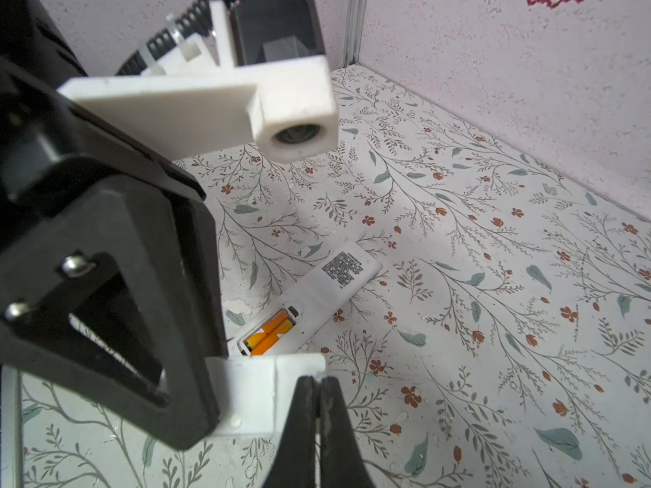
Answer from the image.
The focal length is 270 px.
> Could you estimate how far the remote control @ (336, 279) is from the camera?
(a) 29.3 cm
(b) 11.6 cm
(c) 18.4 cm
(a) 29.3 cm
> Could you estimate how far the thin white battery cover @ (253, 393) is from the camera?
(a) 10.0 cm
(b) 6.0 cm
(a) 10.0 cm
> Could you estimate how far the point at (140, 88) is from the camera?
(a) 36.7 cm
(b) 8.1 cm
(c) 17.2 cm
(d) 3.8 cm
(b) 8.1 cm
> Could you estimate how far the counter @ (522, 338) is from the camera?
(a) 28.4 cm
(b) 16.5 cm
(a) 28.4 cm
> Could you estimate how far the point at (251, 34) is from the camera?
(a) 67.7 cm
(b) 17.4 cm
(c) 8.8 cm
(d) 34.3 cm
(c) 8.8 cm
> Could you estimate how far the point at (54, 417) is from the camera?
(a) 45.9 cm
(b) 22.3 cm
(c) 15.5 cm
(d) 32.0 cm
(b) 22.3 cm
